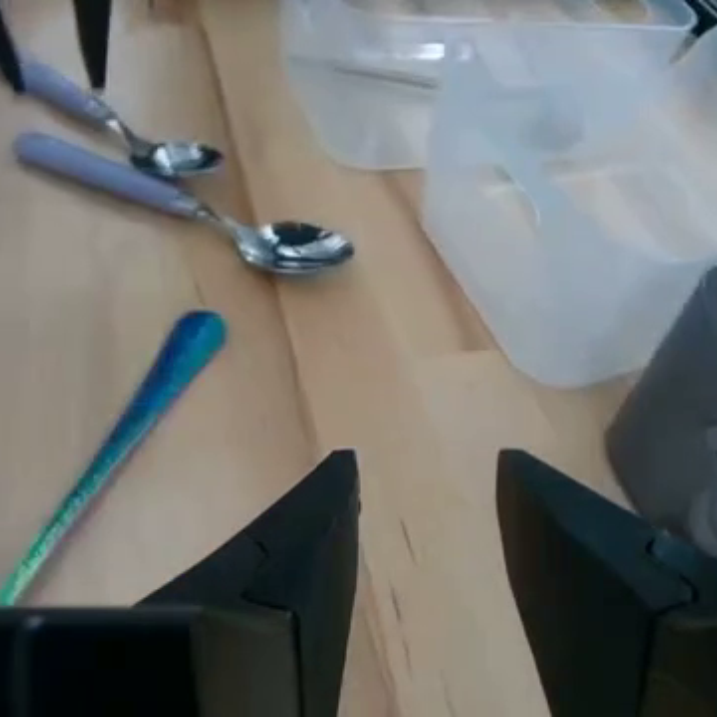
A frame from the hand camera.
Prompt: To line up sideways with the rainbow spoon located at (196,337), should the gripper move to the left or to the right? Format: JSON
Response: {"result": "left"}

Prompt: Is 340mm of forward travel enough to carry the fingertips beyond the point where they line up with the rainbow spoon located at (196,337)? Format: JSON
Response: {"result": true}

Prompt: Is the end effector positioned to the left of the silver spoon located at (174,160)? Format: JSON
Response: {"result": false}

